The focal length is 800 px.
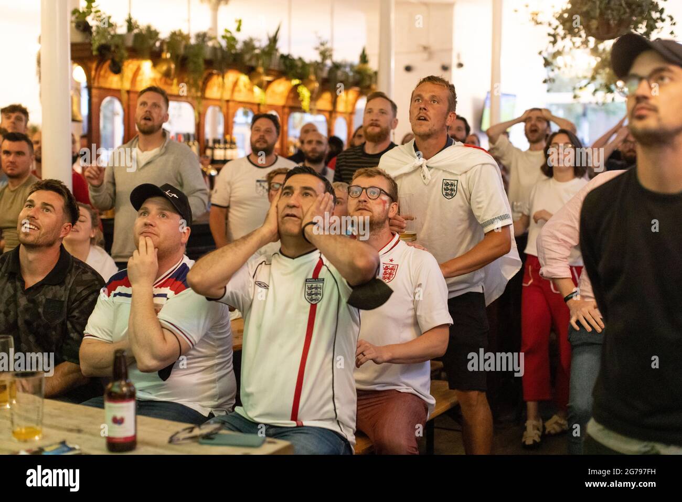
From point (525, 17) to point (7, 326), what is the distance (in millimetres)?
12762

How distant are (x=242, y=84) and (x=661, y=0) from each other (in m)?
6.51

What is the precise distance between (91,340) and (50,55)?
2.63 metres

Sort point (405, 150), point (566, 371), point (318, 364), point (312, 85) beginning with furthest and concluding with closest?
point (312, 85), point (566, 371), point (405, 150), point (318, 364)

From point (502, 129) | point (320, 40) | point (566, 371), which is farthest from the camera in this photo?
point (320, 40)

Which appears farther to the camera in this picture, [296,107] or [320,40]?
[320,40]

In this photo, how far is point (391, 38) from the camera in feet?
24.4

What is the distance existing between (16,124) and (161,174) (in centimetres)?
187

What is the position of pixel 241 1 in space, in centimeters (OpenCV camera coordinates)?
(-155, -389, 1240)

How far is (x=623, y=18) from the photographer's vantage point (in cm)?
493

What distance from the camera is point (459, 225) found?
3.63m

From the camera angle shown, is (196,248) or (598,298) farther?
(196,248)

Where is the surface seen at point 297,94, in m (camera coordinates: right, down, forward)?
(-0.63, -2.30, 11.66)

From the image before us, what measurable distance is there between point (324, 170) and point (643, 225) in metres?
4.99

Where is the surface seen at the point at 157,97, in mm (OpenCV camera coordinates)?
(-1116, -936, 4848)

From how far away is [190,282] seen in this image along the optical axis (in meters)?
2.55

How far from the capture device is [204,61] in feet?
32.1

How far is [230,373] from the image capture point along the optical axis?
9.73 feet

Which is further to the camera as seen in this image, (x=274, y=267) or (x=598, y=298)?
(x=274, y=267)

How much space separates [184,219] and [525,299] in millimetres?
2410

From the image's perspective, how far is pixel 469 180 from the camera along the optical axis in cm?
355

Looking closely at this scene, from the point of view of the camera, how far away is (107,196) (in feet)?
16.1

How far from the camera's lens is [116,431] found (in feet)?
6.37
